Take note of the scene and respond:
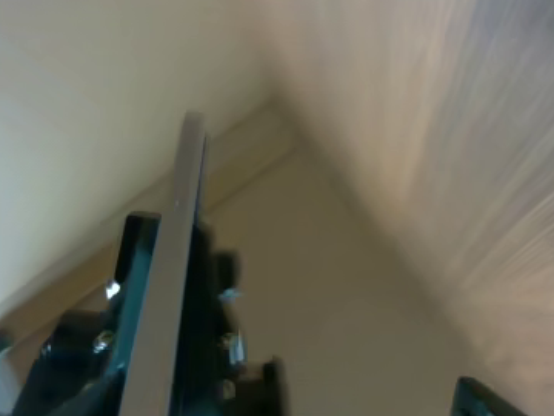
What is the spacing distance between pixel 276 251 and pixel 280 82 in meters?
0.28

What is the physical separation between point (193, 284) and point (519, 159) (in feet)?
0.65

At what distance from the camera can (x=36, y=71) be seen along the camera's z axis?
60.5 centimetres

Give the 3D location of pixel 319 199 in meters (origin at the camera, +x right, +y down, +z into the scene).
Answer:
(0.076, -0.014, 0.883)

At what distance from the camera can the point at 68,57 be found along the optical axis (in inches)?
24.35

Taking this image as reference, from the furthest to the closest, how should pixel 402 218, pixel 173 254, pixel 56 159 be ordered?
1. pixel 56 159
2. pixel 402 218
3. pixel 173 254

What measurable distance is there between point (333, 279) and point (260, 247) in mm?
138

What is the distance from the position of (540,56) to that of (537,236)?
14.2 centimetres

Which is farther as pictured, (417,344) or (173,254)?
(417,344)

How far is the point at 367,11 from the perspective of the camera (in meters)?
0.32

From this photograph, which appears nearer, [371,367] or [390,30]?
[390,30]

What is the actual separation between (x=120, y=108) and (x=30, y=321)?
0.49 metres

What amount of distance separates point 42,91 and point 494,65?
575mm

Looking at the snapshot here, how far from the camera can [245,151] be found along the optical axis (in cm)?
92.8

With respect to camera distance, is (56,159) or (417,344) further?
(417,344)

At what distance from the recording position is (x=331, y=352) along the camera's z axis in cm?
81.1

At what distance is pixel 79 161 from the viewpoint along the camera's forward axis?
0.78 metres

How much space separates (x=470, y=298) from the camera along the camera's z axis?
57.0 cm

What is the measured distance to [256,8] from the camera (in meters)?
0.61

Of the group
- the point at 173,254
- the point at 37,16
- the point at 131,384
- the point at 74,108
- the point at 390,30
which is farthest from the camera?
the point at 74,108

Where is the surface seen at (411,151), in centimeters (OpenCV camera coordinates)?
(11.5, -4.8, 42.2)

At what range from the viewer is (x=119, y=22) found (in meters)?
0.62

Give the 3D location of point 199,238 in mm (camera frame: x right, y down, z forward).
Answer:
(-21, 8, 137)
